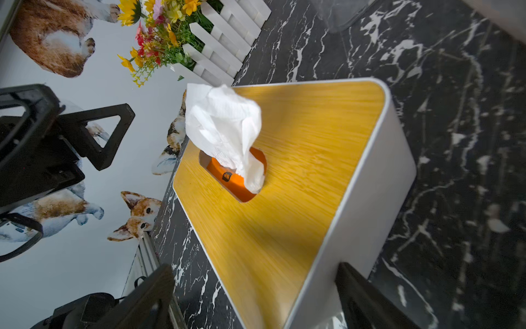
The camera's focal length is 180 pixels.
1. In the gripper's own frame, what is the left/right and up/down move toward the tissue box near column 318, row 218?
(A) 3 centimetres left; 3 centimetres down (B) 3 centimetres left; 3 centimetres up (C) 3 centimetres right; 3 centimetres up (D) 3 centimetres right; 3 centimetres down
C
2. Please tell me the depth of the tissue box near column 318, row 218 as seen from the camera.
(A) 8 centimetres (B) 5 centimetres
A
